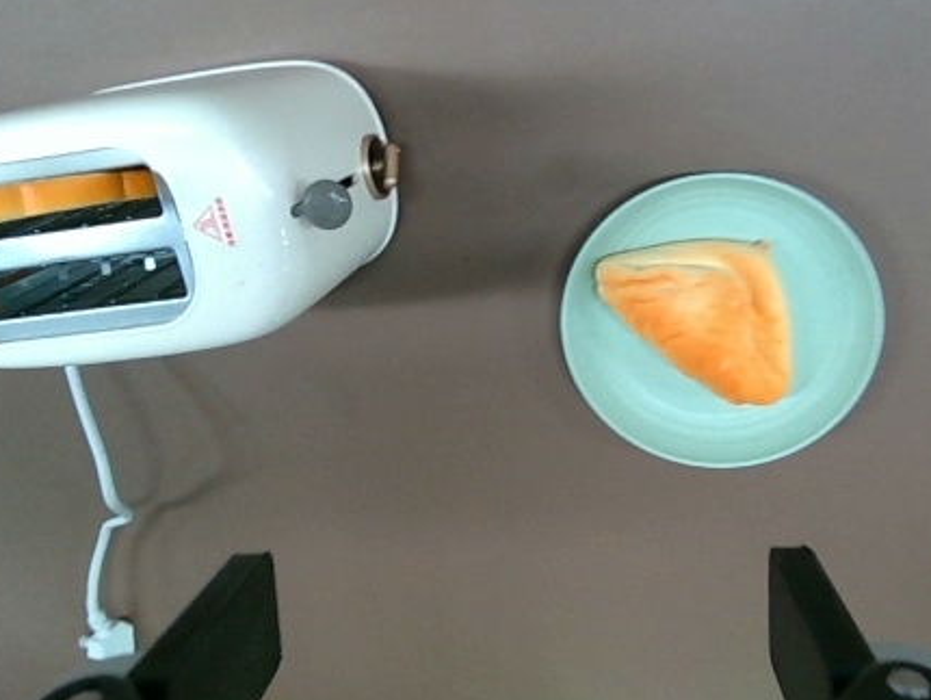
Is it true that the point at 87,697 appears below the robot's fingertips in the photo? yes
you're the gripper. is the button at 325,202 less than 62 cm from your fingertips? yes
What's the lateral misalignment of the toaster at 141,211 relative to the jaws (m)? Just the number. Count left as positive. 0.212
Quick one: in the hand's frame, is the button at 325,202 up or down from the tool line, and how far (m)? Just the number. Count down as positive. -0.046
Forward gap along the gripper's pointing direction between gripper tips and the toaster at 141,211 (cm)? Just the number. 26.5
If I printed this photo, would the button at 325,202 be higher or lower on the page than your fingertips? higher
